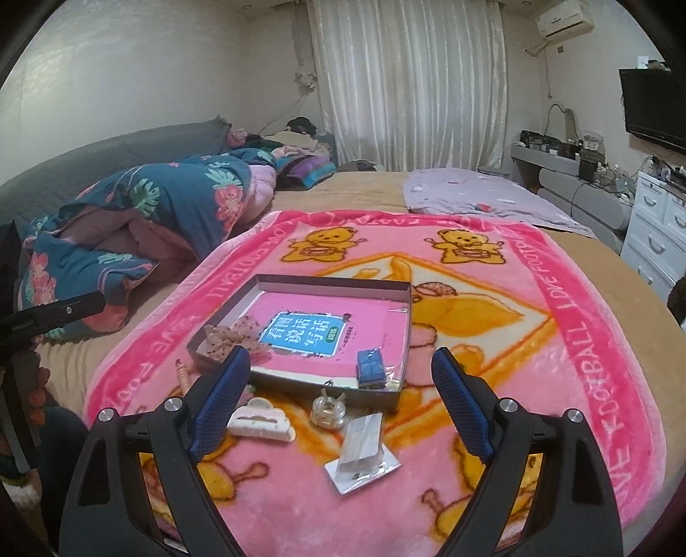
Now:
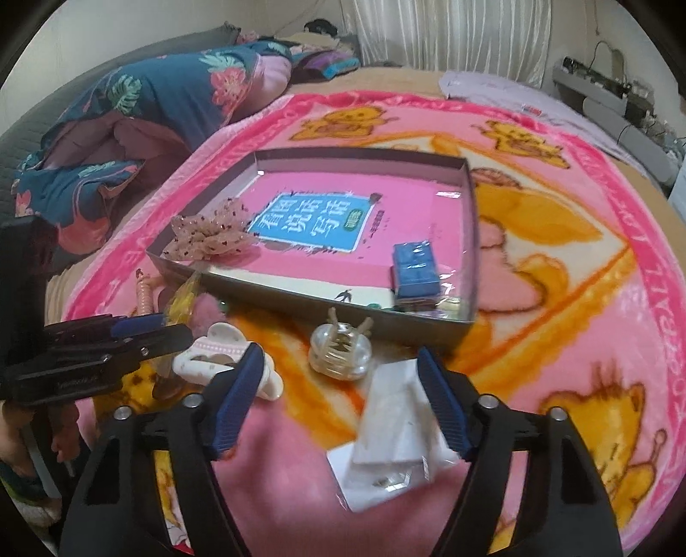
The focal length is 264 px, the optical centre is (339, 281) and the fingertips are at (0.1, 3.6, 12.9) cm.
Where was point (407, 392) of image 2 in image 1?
[365, 429]
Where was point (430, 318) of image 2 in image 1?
[379, 391]
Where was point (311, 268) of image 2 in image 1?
[307, 367]
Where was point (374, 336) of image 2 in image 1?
[347, 404]
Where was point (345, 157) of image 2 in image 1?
[324, 285]
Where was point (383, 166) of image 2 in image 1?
[351, 292]
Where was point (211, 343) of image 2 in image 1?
[250, 410]
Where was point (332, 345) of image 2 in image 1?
[324, 407]
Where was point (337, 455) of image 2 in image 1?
[330, 465]
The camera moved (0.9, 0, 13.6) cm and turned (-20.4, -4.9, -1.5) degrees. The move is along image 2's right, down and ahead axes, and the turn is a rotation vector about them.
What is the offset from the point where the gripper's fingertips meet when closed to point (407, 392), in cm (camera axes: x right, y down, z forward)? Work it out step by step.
Same point in image 1: (365, 429)
Lens distortion: too large to triangulate
Depth by eye ≈ 12.6 cm
Right of the camera ≈ 3.5 cm
Down from the camera ≈ 5.8 cm
From the fingertips = (right, down, depth) - fingertips = (3.5, 5.8, 12.6) - (0.1, 3.6, 12.9) = (3.4, 2.2, -0.3) cm
Between the fingers? no
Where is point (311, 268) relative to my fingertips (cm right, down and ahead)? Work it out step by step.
Same point in image 1: (307, 367)
Lens distortion: too large to triangulate
Depth by eye ≈ 22.1 cm
Right of the camera = (x - centre x) · depth / focal length = (311 - 339) · 22.1 / 264 = -2.3 cm
Down from the camera = (y - centre y) · depth / focal length = (268 - 281) · 22.1 / 264 = -1.1 cm
From the fingertips = (right, down, depth) - fingertips = (-2.3, -1.1, 22.1) - (0.1, 3.6, 12.9) = (-2.4, -4.7, 9.2) cm
Between the fingers? no
